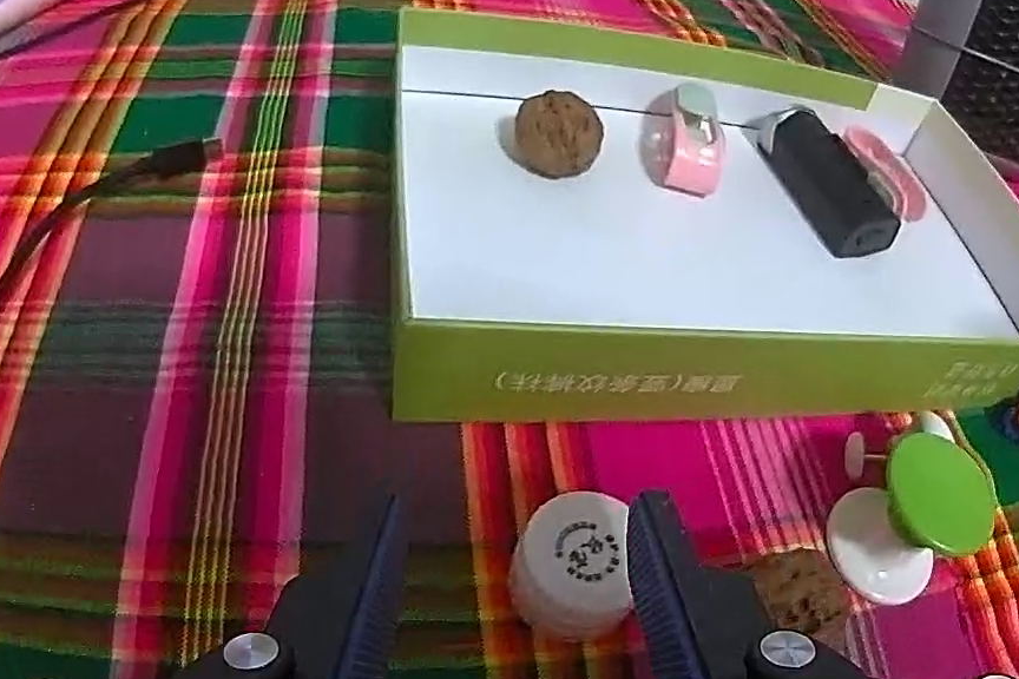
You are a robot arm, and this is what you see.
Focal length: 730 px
Input: If a gripper is opened to exactly fit the green box near (x=604, y=294) and then used on the brown rough ball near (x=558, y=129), would the opening be too wide or too narrow?
Output: Too wide.
Input: Which would need a smaller patch of clear table to be put down, the brown rough ball or the green box near (x=604, y=294)?
Output: The brown rough ball.
Input: If the white round cap near (x=571, y=554) gets picked up only if it is not farther from the camera than the brown rough ball, does the white round cap near (x=571, y=554) get picked up?
Output: Yes.
Input: A list sorted from nearest to farthest from the camera puts the brown rough ball before the white round cap near (x=571, y=554). Is that order wrong or correct?
Output: Wrong.
Input: Turn the image upside down: which of the white round cap near (x=571, y=554) or the brown rough ball would now appear lower?
Output: The brown rough ball.
